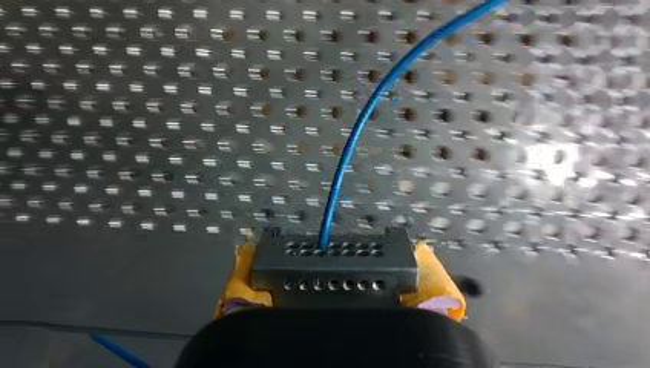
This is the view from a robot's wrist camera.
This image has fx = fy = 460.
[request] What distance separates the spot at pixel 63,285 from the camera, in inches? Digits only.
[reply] 11.4
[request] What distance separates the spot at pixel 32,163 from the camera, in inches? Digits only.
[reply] 10.9
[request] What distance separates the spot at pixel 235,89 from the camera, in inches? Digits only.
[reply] 10.1
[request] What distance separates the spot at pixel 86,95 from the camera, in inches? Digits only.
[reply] 10.5
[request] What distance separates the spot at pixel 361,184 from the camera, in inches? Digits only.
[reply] 10.2
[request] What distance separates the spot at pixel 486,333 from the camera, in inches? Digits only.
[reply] 10.4
